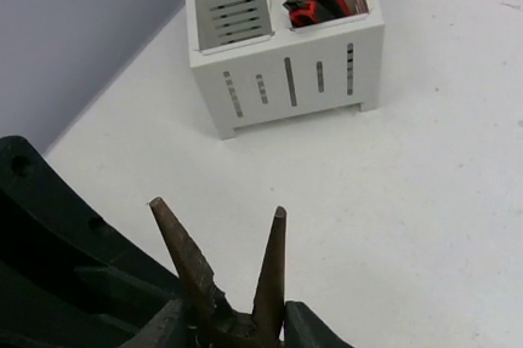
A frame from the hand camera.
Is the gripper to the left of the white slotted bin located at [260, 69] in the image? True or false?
True.

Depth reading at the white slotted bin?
18.6 inches.

